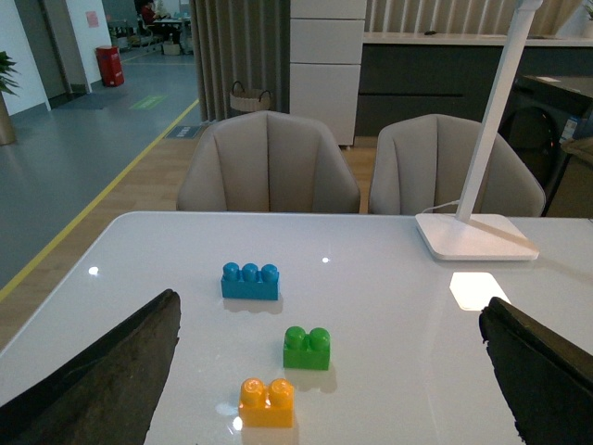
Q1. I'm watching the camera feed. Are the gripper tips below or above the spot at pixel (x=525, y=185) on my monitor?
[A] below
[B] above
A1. [A]

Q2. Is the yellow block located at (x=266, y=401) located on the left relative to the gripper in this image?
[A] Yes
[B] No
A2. [A]

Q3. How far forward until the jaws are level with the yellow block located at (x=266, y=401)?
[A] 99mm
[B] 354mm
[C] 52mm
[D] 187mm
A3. [D]

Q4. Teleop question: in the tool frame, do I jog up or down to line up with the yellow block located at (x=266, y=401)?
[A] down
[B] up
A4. [A]

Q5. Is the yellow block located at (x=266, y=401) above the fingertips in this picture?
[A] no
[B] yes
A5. [A]

